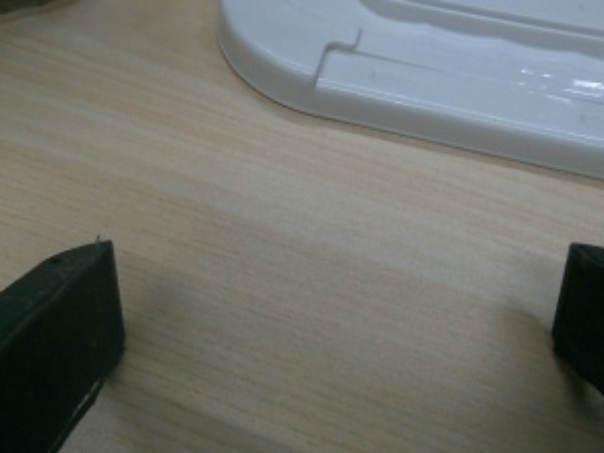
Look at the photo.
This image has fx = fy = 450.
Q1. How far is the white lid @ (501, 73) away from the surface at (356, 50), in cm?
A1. I get 4.0 centimetres.

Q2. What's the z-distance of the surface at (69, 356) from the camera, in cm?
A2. Roughly 6.4 centimetres from the viewpoint.

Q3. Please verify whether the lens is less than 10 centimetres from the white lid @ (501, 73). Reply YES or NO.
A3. NO.

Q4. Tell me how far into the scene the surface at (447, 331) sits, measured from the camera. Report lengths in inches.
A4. 3.9 inches, roughly.

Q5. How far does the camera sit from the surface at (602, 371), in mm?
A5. It's 75 millimetres away.

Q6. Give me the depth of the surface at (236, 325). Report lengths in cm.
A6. Looks like 9.8 centimetres.

